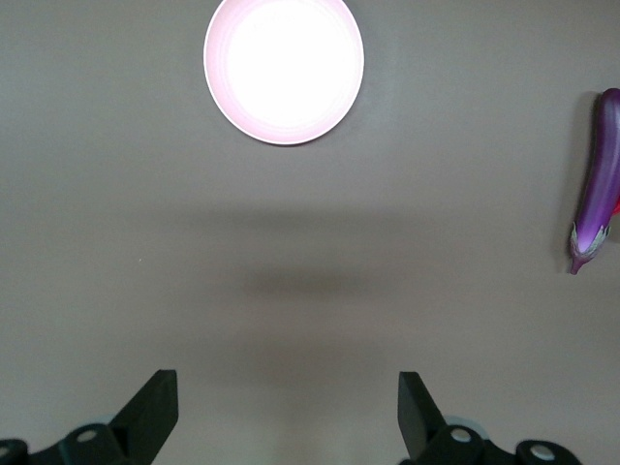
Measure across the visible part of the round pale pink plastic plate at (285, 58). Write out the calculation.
Real span ~ 19.5 cm
Edge pixels: (205, 72), (362, 72)
Apparent span = 362 - 205 = 157 px
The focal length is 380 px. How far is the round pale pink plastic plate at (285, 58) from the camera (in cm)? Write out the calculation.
Depth = focal length * real span / apparent span = 380 * 19.5 / 157 = 47.2 cm
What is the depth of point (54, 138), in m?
0.509
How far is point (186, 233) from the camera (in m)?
0.541
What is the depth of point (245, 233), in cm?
54.0
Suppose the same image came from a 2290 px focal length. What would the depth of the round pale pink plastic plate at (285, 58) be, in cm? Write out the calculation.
Depth = focal length * real span / apparent span = 2290 * 19.5 / 157 = 284.4 cm
